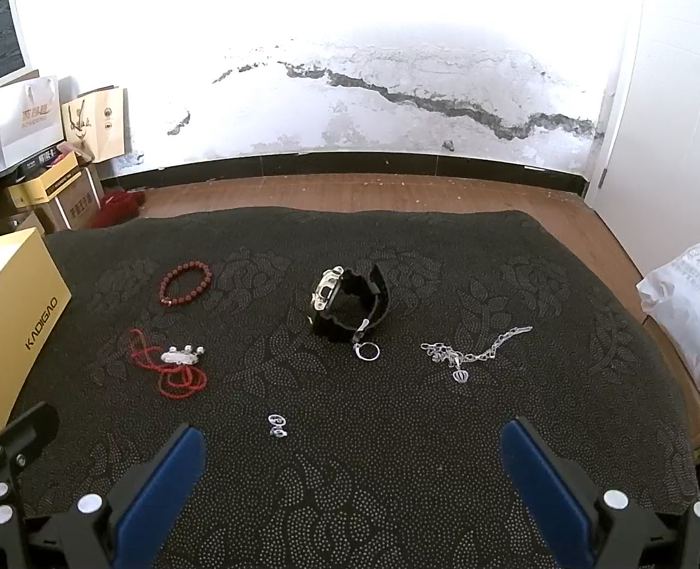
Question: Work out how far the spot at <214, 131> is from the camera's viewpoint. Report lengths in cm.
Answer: Roughly 147.4 centimetres from the viewpoint.

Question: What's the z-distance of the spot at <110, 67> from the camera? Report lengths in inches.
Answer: It's 46.3 inches away.

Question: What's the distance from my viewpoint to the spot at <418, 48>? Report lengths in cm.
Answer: Close to 125.7 centimetres.

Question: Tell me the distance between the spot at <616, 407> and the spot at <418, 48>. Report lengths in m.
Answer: It comes to 1.486 metres.

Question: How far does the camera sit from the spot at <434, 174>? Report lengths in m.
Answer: Looks like 1.620 metres.

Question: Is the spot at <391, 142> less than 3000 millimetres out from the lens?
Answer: yes

